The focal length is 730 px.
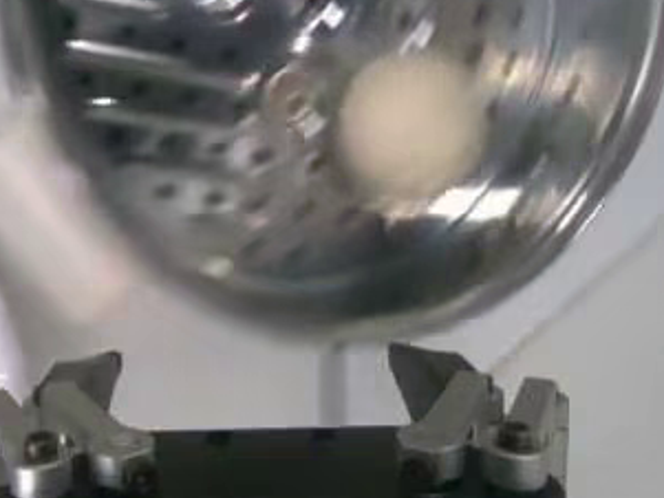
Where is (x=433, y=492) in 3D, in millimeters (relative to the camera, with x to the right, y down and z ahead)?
(20, 50, 156)

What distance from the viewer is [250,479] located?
0.505 ft

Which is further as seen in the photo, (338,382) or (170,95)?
(338,382)

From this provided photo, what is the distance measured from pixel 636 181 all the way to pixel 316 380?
1.096ft

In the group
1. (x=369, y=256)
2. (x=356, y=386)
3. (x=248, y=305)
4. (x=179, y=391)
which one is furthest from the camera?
(x=356, y=386)

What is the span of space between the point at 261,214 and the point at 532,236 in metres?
0.126

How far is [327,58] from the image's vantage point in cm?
35.6

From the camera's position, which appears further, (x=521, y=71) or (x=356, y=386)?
(x=356, y=386)

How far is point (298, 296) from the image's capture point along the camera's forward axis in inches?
12.94

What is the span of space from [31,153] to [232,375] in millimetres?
305

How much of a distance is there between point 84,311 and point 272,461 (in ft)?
0.528

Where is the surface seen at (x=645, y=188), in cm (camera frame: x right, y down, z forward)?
(27.1, -5.4, 67.2)

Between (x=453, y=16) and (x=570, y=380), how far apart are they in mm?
396

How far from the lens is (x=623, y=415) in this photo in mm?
698

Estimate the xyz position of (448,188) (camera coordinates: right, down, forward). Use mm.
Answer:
(54, -29, 356)

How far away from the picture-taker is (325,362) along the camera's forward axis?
22.37 inches

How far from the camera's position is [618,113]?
351 millimetres

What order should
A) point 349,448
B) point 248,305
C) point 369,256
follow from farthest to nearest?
1. point 369,256
2. point 248,305
3. point 349,448

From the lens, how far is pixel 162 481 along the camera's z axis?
5.96 inches

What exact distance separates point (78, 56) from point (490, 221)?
0.676ft

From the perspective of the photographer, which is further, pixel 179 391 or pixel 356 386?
pixel 356 386

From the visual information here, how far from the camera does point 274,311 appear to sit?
30.7 centimetres

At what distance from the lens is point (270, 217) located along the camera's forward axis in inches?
14.13
